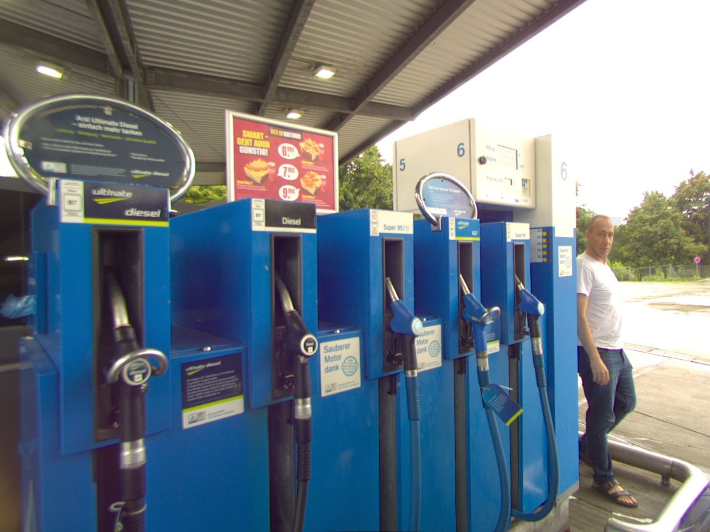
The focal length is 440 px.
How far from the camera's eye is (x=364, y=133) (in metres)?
1.52

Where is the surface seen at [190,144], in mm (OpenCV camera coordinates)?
(-388, -278, 1056)

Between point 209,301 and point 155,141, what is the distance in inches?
57.6

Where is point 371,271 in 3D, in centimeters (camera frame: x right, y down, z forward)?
(8, 2, 197)

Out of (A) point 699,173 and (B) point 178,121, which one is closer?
(B) point 178,121

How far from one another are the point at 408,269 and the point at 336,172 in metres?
0.57

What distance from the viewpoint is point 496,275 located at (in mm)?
28974

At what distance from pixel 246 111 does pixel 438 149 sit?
3.35 ft

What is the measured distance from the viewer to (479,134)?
6.40 ft

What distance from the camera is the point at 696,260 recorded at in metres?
48.3

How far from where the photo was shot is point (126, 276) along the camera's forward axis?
1.42 meters

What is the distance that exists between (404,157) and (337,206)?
642 millimetres

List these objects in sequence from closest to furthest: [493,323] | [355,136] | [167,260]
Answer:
[167,260] → [355,136] → [493,323]

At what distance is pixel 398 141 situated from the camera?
7.41 ft

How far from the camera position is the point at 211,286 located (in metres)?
2.43

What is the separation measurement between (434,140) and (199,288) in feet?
4.54

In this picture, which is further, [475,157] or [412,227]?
[475,157]

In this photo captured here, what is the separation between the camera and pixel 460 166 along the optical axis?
1906 millimetres

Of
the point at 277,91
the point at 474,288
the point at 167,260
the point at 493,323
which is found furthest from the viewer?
the point at 474,288

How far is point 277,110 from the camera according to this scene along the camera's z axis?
1.31 meters

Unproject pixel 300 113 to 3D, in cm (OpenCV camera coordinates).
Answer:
(-19, -52, 156)

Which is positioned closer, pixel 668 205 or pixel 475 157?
pixel 475 157

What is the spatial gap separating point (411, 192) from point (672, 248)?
57.2 m
